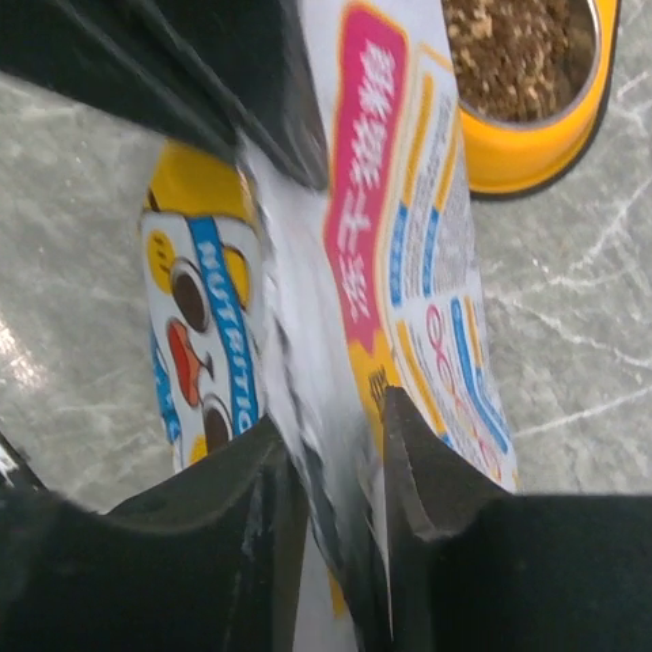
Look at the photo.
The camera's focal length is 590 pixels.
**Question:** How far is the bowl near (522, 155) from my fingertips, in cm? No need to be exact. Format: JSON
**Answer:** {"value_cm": 32}

